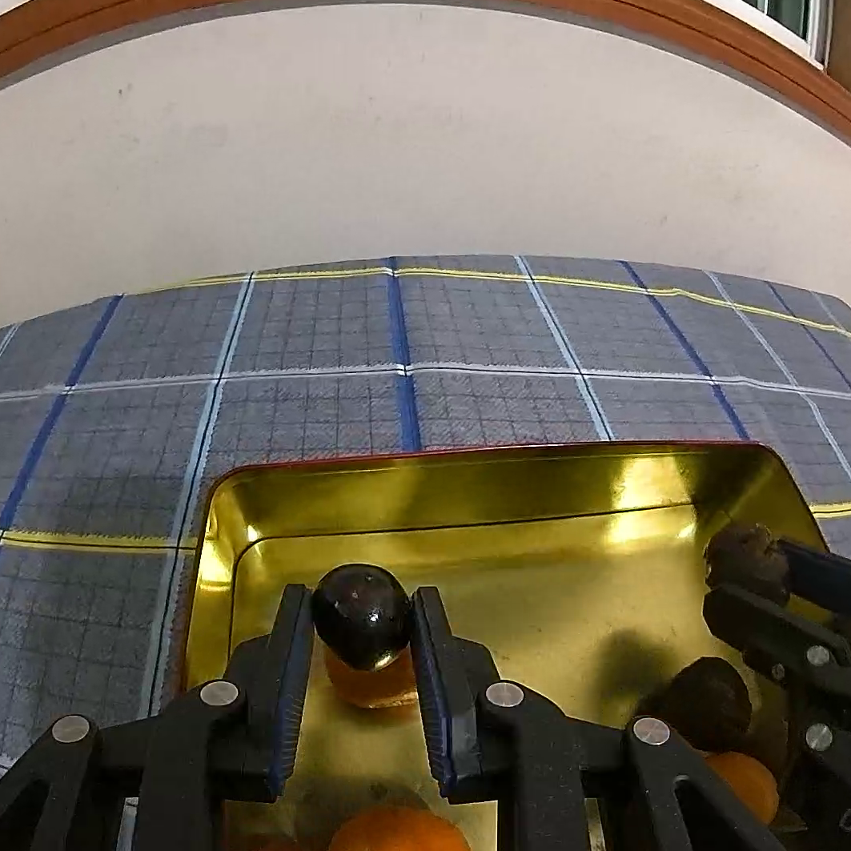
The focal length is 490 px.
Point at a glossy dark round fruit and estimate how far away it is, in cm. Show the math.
Position in the image: (363, 615)
Edges: (325, 575), (400, 651)
Apparent span = √((400 - 325)² + (651 - 575)²) = 107 px
Real span ≈ 2.5 cm
Depth = focal length · real span / apparent span = 490 · 2.5 / 107 = 11.4 cm
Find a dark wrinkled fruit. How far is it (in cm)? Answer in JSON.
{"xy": [705, 701], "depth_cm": 12.2}
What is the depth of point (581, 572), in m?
0.185
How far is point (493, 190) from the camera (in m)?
0.421
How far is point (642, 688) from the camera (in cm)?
15.3
